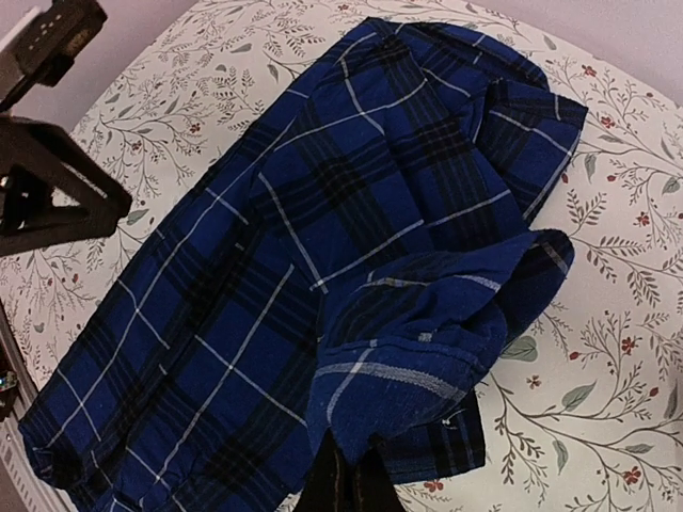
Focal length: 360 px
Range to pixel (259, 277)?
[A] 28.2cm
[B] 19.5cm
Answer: [A]
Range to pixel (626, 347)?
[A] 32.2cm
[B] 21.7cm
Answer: [B]
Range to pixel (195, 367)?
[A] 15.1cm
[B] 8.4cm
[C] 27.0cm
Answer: [C]
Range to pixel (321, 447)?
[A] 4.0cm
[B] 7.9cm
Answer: [B]
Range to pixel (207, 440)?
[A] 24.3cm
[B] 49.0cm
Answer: [A]
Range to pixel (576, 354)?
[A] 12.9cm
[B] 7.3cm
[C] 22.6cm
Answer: [C]
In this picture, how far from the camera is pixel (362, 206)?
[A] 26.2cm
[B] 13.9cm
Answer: [A]
